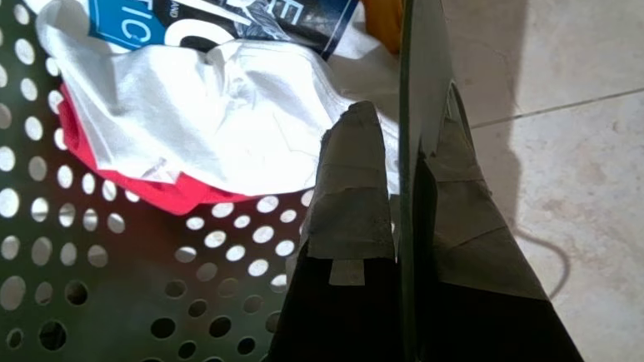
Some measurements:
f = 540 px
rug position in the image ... not visible
the point at (160, 146) z-depth ... 13.4 inches
depth reading for the point at (287, 86) ... 12.5 inches
clothes position in the image ... (212, 111)
